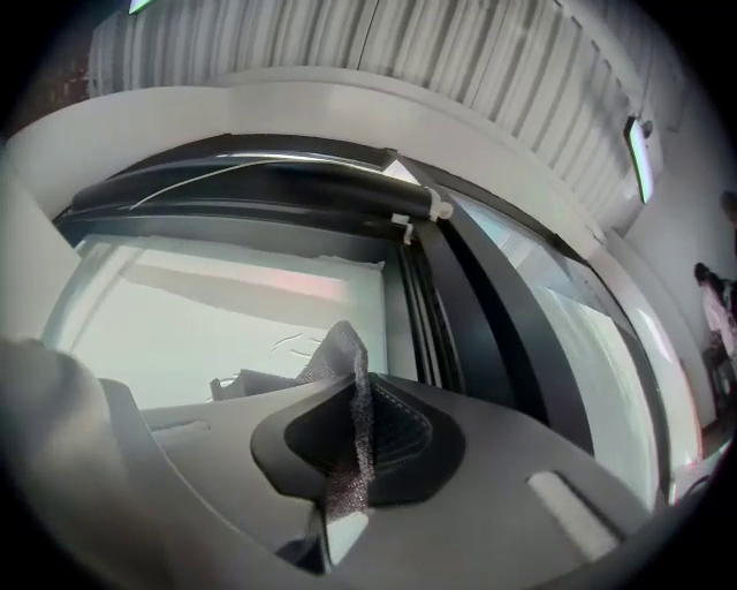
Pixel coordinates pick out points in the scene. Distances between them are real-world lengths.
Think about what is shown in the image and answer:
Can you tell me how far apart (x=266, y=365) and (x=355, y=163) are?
3.017ft

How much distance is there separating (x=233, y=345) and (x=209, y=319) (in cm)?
4.5

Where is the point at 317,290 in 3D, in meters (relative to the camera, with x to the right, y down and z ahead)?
(-0.058, -0.001, 0.195)

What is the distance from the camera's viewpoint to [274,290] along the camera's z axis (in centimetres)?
18.3

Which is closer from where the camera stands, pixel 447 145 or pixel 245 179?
pixel 245 179

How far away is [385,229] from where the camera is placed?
6.65 inches

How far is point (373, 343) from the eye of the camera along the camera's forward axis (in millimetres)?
168

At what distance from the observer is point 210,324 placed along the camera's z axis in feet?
0.463

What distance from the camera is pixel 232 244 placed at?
197mm

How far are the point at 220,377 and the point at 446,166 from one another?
49.79 inches

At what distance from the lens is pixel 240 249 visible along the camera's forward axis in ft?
0.671

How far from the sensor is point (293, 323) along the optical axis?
165mm

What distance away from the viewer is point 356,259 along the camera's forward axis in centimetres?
22.3

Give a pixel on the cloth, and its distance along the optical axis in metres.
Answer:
[363, 421], 0.094 metres

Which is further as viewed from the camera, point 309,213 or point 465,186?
point 465,186

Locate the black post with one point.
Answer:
(461,310)

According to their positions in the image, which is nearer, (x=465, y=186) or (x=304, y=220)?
(x=304, y=220)

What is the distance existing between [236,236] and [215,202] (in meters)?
0.053

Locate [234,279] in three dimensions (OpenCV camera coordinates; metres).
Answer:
(-0.161, -0.014, 0.180)
